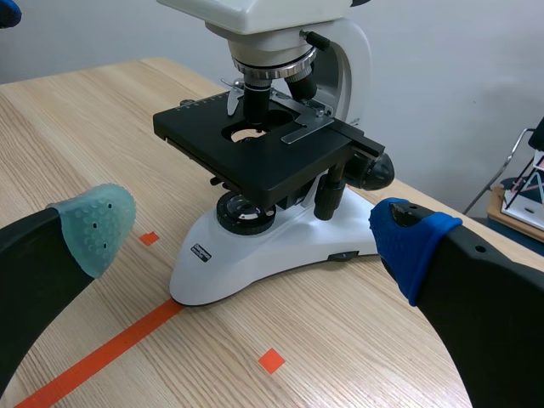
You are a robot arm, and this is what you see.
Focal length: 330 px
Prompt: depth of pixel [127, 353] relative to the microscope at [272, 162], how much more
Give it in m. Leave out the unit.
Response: 0.055

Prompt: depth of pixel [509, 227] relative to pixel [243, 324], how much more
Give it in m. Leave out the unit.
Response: 0.657

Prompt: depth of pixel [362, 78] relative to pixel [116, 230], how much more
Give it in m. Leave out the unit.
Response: 0.215

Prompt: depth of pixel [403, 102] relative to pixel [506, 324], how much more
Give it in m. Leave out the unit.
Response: 1.161

